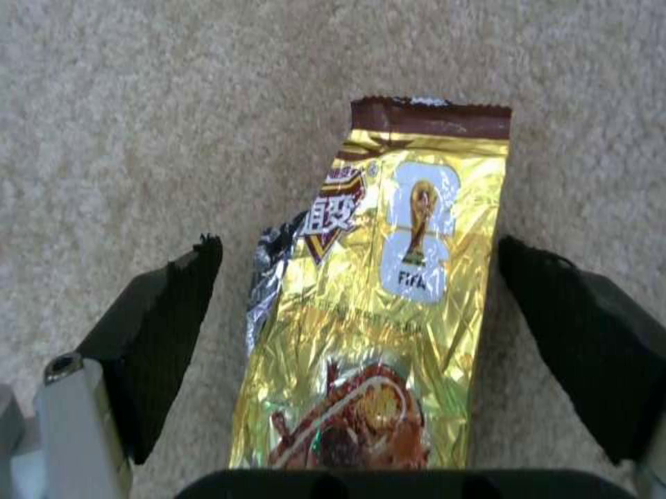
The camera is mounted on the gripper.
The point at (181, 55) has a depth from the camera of 0.135 m.
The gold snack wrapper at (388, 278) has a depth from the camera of 0.098 m.
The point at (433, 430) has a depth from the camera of 0.091 m.
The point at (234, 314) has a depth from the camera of 0.119 m.
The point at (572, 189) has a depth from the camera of 0.112 m.
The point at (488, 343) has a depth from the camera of 0.113 m.
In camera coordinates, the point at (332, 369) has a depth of 0.096 m.
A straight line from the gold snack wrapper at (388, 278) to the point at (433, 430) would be 0.033 m long.
